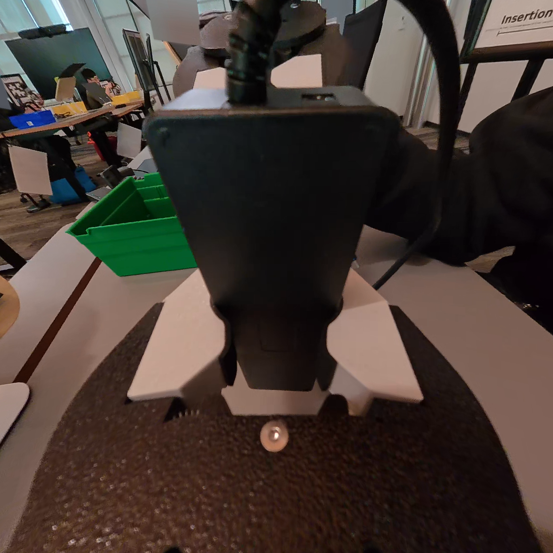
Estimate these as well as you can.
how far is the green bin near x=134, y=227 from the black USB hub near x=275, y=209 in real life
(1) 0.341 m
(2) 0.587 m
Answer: (1)
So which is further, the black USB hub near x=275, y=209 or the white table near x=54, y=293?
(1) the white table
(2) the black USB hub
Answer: (1)
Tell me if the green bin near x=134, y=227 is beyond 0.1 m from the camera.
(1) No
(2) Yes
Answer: (2)
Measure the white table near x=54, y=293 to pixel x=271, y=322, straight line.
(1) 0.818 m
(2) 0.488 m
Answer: (2)
